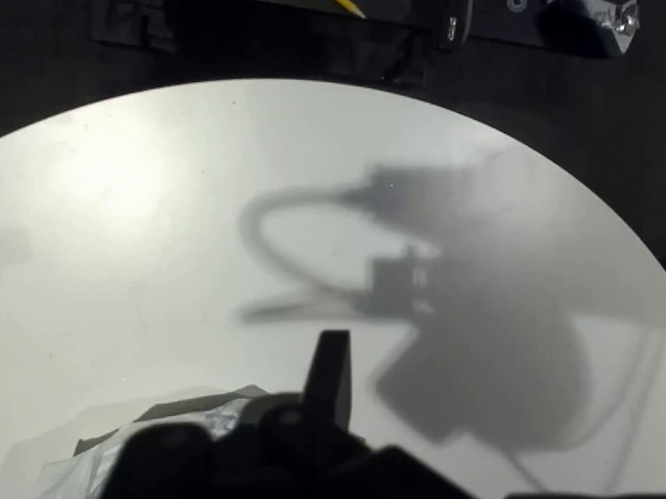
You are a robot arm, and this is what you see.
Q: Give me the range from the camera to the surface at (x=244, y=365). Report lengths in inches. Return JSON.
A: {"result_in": 23.3}
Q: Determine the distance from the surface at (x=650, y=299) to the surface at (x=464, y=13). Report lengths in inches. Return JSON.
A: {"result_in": 13.3}
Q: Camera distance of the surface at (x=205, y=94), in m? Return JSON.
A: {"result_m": 0.566}
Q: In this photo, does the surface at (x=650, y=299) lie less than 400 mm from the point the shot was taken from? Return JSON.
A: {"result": false}
